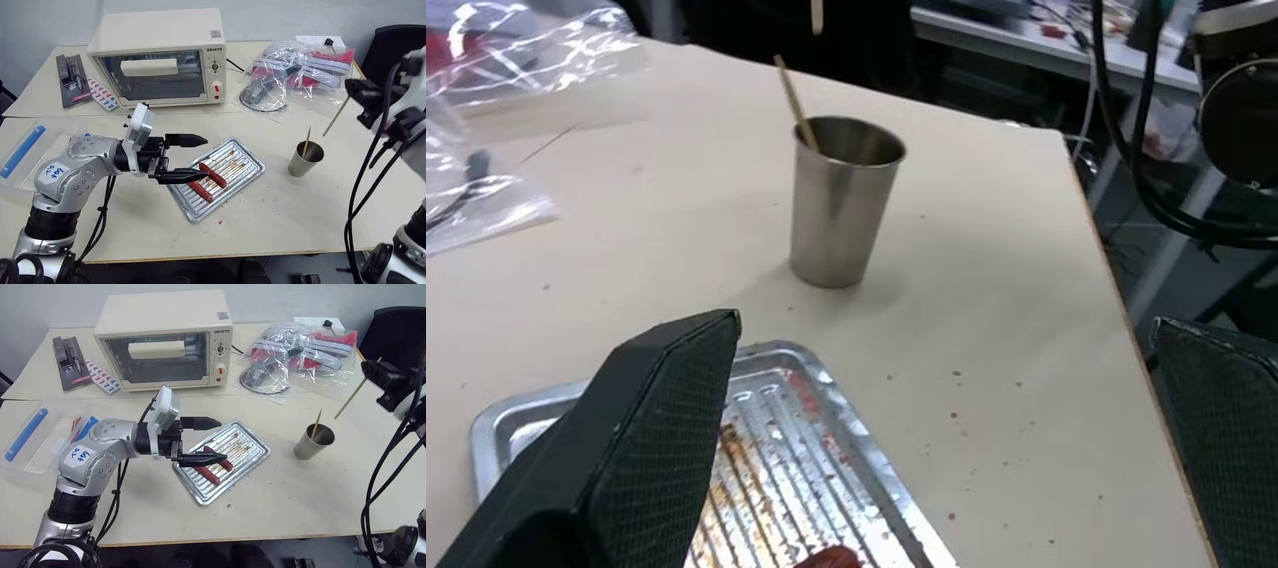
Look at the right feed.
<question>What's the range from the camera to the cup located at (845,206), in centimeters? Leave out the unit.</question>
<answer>33.7</answer>
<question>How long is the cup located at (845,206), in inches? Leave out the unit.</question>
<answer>4.0</answer>
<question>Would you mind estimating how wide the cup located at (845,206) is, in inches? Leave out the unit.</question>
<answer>2.1</answer>
